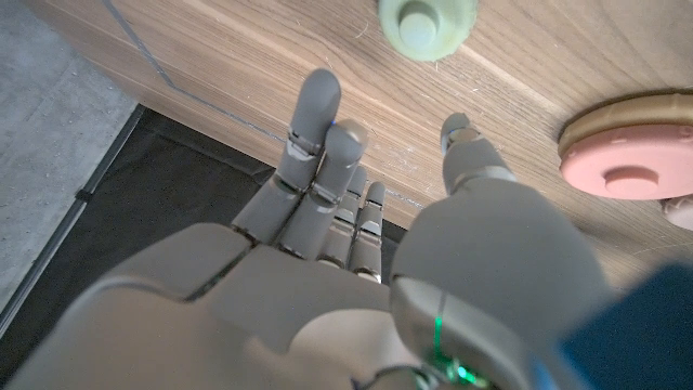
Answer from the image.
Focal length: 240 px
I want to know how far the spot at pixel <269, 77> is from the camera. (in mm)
around 317 millimeters
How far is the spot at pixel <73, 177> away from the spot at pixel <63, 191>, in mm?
around 37 millimeters
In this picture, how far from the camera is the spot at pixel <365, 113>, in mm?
around 307 millimeters
